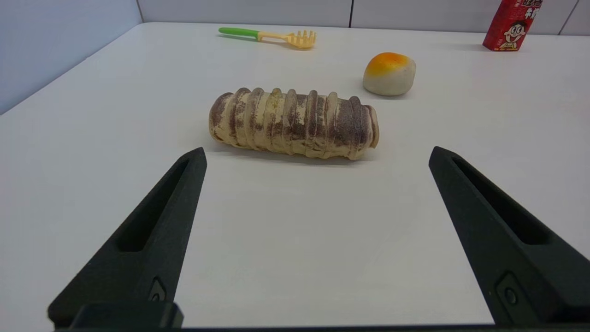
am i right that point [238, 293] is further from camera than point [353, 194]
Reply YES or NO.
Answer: NO
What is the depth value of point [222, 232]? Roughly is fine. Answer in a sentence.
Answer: Seen from the camera, point [222, 232] lies at a depth of 0.23 m.
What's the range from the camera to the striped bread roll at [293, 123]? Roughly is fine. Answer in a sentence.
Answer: The range from the camera to the striped bread roll at [293, 123] is 0.27 m.
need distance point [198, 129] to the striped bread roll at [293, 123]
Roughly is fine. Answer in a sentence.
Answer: The Euclidean distance from point [198, 129] to the striped bread roll at [293, 123] measures 0.12 m.
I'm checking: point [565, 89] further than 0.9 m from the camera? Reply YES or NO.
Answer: NO
